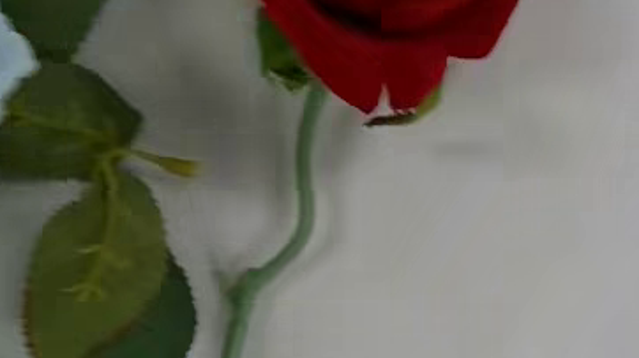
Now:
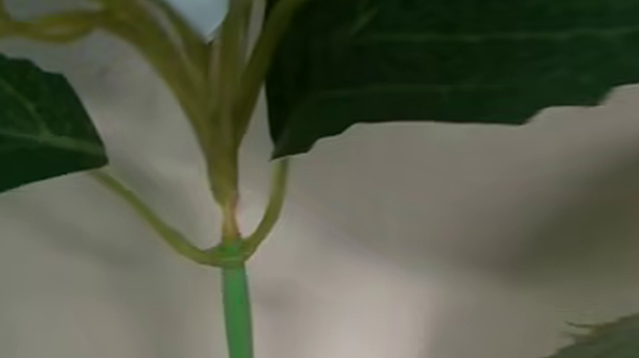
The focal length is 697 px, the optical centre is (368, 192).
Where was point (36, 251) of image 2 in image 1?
out of view
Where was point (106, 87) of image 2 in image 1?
out of view
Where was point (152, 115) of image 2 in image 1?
out of view
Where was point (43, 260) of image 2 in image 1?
out of view
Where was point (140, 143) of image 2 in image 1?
out of view
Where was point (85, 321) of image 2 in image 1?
out of view
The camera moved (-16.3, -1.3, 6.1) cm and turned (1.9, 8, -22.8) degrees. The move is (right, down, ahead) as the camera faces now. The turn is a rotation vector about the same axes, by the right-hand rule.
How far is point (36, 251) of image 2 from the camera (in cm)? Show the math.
Same point in image 1: out of view, so can't triangulate
Depth ≈ 13.0 cm
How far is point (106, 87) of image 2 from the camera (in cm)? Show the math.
Same point in image 1: out of view, so can't triangulate
Depth ≈ 12.6 cm
